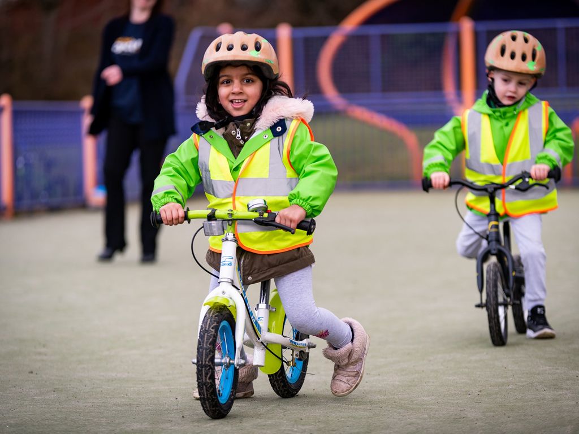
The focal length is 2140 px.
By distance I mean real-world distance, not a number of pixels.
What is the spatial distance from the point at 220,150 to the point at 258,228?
432mm

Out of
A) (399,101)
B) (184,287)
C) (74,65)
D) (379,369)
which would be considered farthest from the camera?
(74,65)

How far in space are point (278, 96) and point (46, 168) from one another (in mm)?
20858

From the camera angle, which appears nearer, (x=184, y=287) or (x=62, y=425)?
(x=62, y=425)

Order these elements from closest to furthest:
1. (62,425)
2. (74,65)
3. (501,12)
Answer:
(62,425), (501,12), (74,65)

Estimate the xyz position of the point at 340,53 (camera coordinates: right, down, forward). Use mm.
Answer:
(901, -2905, 38191)

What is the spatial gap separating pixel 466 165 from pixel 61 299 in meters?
4.26

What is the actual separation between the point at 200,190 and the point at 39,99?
22205mm

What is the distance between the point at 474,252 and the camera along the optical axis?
13020 millimetres

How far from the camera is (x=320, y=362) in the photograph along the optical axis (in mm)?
11516

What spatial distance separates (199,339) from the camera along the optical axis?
27.7 feet

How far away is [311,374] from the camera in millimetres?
10896

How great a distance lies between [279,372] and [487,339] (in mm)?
3053

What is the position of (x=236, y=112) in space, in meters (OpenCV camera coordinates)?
(-0.24, -0.46, 9.46)

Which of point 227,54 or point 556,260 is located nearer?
point 227,54

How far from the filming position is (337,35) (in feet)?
123

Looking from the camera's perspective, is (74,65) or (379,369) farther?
(74,65)

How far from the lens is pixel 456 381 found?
33.7 ft

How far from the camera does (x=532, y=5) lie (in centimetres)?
4823

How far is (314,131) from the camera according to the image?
37819 millimetres

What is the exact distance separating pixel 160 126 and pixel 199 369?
10.7 m

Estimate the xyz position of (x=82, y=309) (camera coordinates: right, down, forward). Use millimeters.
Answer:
(-1447, 645, 14972)

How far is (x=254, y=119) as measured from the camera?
9.42 m
